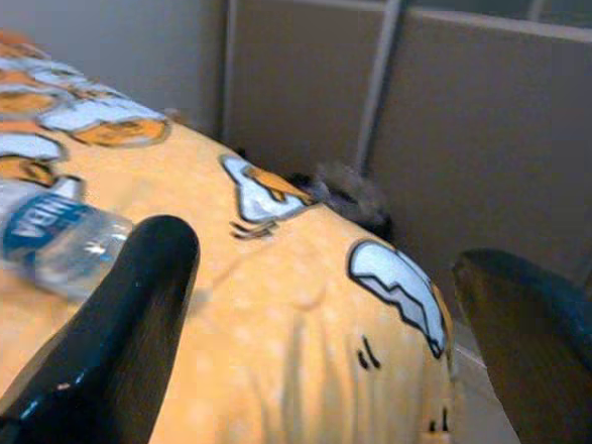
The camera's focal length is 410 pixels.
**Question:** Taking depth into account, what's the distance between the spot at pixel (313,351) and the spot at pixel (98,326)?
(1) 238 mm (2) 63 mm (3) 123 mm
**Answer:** (1) 238 mm

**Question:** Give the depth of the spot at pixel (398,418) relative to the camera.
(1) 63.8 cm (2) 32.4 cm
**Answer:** (2) 32.4 cm

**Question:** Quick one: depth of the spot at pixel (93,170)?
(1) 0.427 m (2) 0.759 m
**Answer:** (1) 0.427 m

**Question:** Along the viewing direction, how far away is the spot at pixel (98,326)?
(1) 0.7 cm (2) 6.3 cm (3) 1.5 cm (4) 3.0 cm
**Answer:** (2) 6.3 cm

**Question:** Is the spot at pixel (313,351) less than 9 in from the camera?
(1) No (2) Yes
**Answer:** (1) No

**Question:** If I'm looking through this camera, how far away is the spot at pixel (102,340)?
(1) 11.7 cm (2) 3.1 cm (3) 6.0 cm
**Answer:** (3) 6.0 cm

